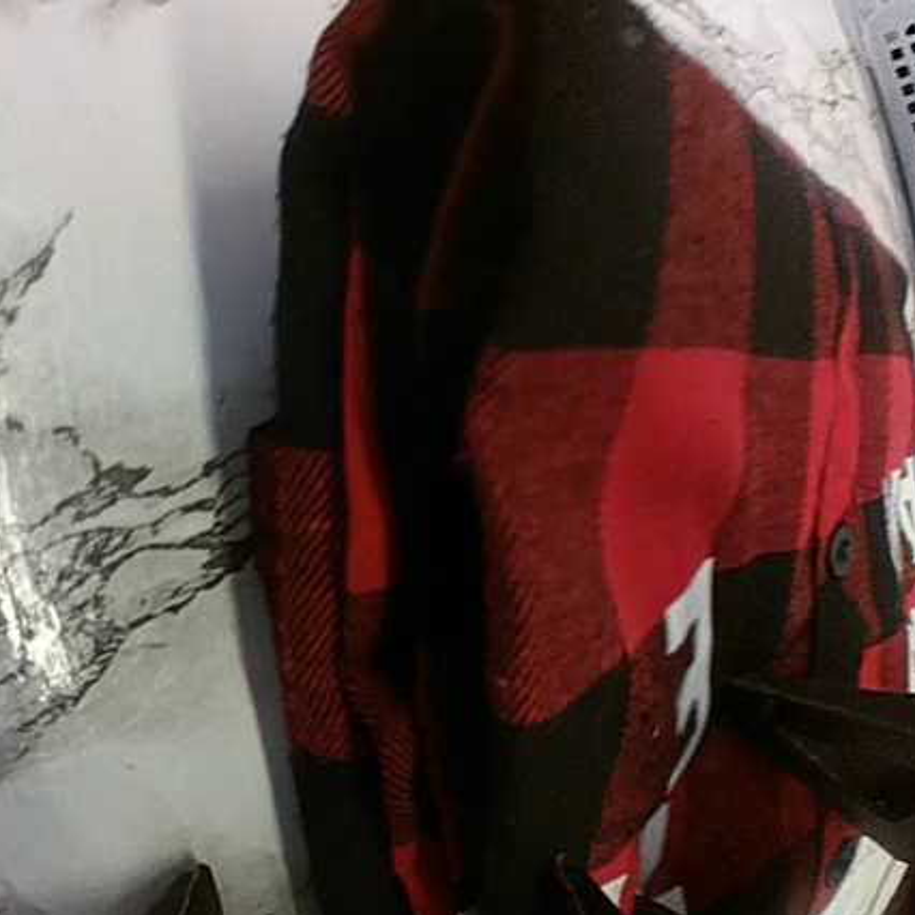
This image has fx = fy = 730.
Q: If a perception system reported the black button @ (845,542)'s side relative to the gripper in the camera view without error, which side would it report, right or left?
A: right
Q: To line the black button @ (845,542) up vertically with the plaid @ (598,374) in the picture, must the black button @ (845,542) slide to the right?
A: no
Q: If a sonar at the camera pinged, whose echo would come back first, the black button @ (845,542) or the plaid @ (598,374)?
A: the plaid
Q: For the longest reach from an image edge to the plaid @ (598,374), should the arm enter from the left or right edge?
A: left
